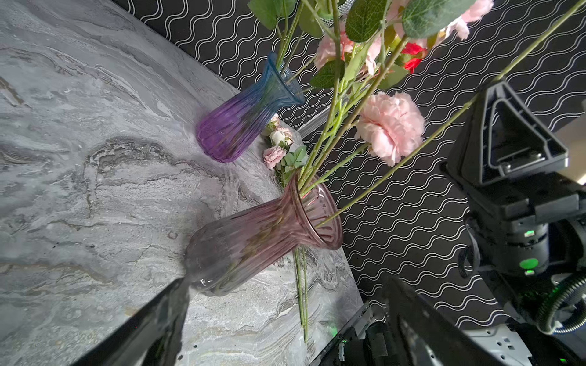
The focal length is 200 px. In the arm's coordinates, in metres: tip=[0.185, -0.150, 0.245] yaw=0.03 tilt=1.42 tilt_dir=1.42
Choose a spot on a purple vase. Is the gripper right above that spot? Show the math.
Purple vase: pixel (241, 243)
Going straight down, the gripper lands at: (96, 360)
Gap right in the image ~ 0.059 m
Gap up in the image ~ 0.101 m
Image right, in the arm's axes = (cos(yaw), sin(yaw)) = (cos(0.03), sin(0.03)) = (1.000, 0.030)
Image up, in the arm's axes = (-sin(yaw), cos(yaw)) = (-0.030, 1.000)
Move = gap right * image right + gap up * image up = 0.059 * (1.000, 0.030) + 0.101 * (-0.030, 1.000) = (0.056, 0.103) m
Target = tip + move = (0.185, -0.150) + (0.056, 0.103) = (0.241, -0.047) m
Length of the move = sqrt(0.056**2 + 0.103**2) = 0.117 m
Lined up (within 0.02 m)? 0.117 >= 0.02, so no
